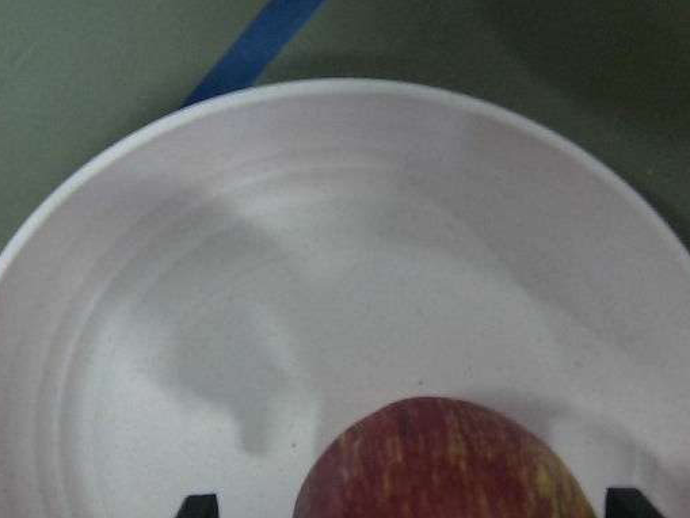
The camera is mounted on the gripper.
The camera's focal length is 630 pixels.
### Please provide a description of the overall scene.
A pale, round dish rests on a dull greenish-grey surface, with a red and yellowish apple partly visible at the bottom of the view. A blue strip runs across the surface beyond the rim of the dish. Two dark gripper tips appear at the lower edge, one on each side of the apple.

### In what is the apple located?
In the pale round dish

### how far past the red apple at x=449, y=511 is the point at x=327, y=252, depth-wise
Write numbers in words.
Forty-six millimetres.

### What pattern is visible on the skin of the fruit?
Yellowish streaks and speckles

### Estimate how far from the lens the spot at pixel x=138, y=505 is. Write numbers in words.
One hundred seventy-seven millimetres.

